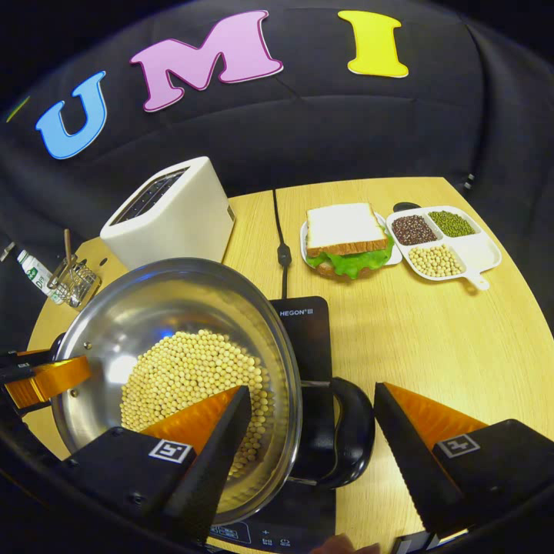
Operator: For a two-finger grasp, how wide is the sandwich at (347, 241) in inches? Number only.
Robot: 4.4
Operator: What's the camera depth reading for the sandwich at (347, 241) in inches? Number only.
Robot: 11.8
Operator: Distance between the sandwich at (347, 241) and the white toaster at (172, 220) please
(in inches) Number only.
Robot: 8.6
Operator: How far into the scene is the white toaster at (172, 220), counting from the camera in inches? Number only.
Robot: 10.3
